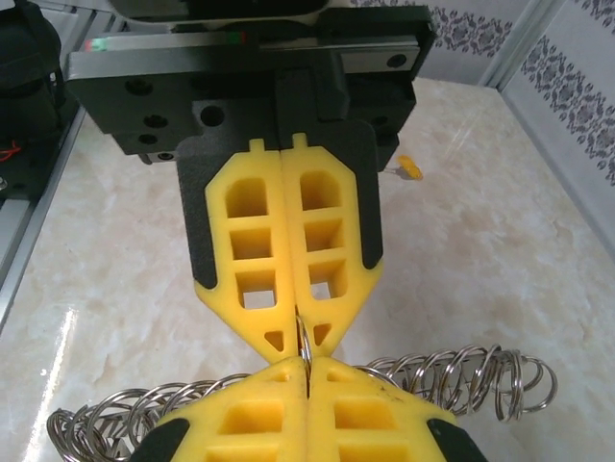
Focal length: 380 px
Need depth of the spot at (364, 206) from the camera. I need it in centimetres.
10.3 centimetres

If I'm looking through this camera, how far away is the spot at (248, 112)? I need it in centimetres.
10.3 centimetres

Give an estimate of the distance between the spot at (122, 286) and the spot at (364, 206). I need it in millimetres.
317 millimetres

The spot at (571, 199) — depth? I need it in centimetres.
60.5 centimetres

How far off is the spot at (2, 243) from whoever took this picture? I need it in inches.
13.9 inches

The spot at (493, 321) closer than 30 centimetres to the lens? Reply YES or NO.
NO

